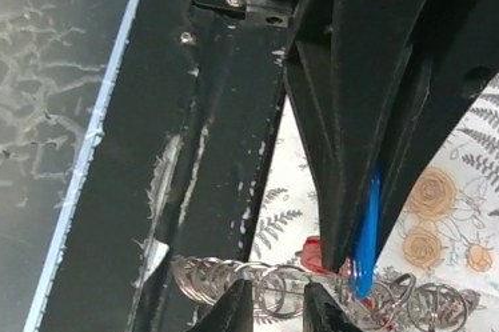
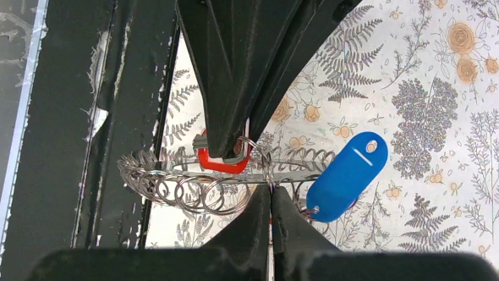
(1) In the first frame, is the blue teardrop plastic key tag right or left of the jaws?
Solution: right
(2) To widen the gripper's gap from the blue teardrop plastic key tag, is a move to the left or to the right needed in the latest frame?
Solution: left
